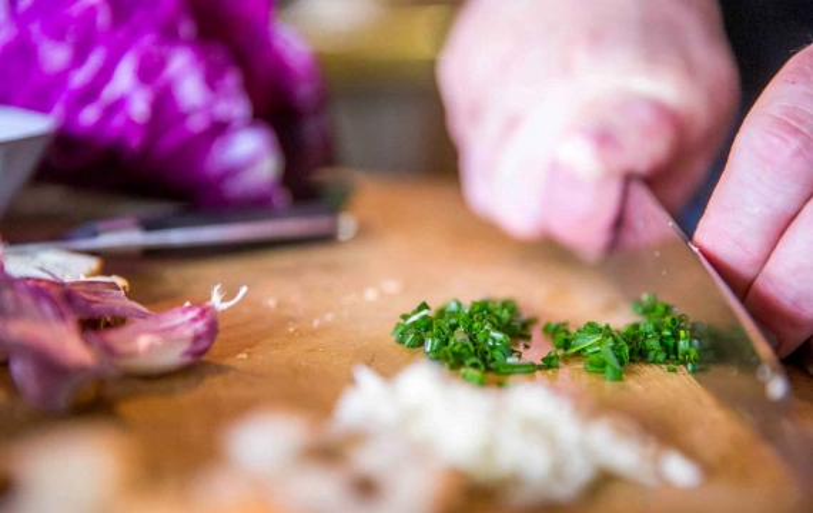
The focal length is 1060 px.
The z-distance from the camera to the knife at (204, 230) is 42.8 centimeters.
